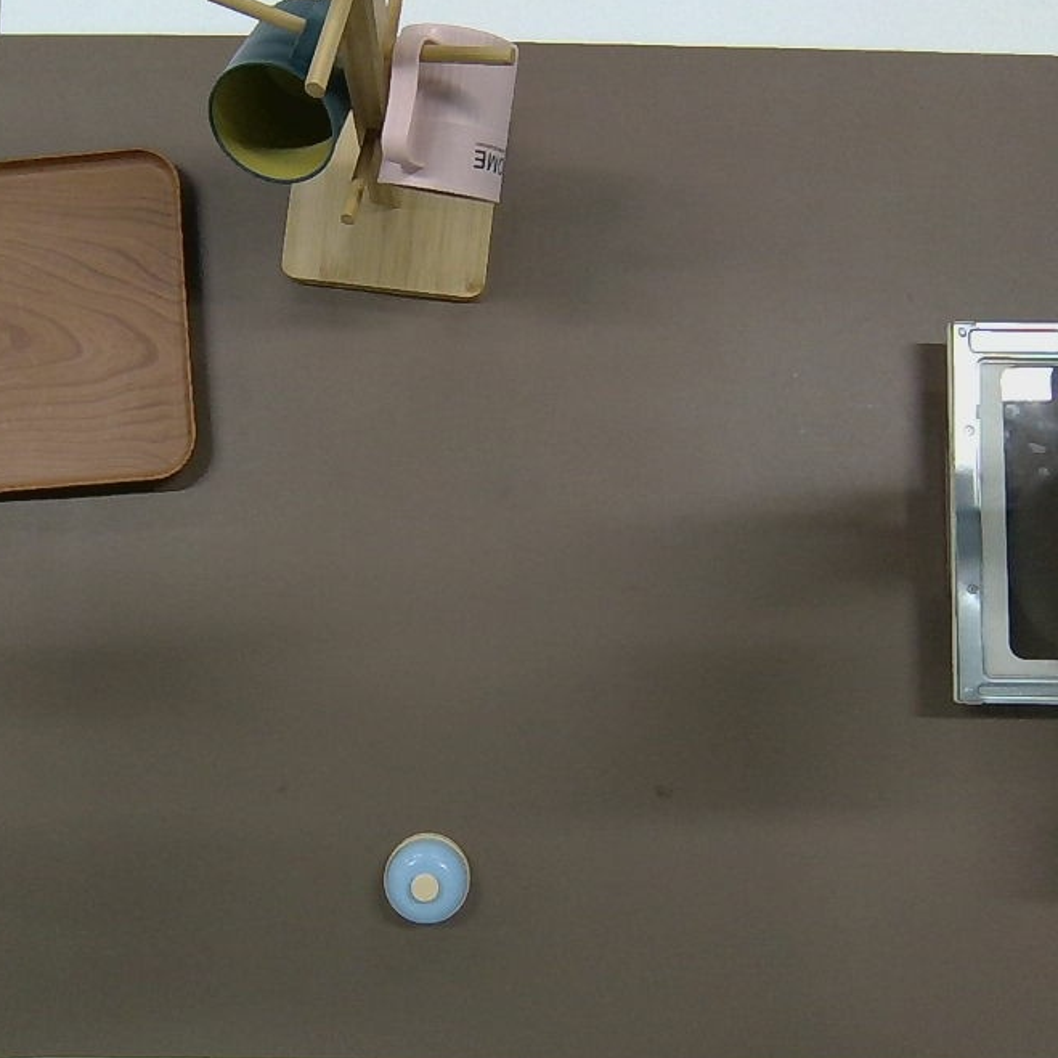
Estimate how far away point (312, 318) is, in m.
0.87
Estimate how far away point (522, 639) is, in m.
0.84
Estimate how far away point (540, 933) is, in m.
0.83
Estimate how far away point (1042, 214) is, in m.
0.88
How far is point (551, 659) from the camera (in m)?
0.85
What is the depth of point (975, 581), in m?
0.82
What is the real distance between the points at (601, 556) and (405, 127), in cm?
35.1
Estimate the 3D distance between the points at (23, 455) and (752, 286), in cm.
58.9
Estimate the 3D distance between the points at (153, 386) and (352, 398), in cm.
15.5
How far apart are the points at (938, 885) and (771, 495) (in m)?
0.32
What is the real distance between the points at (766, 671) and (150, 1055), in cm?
54.9
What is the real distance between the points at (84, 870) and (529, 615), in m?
0.39
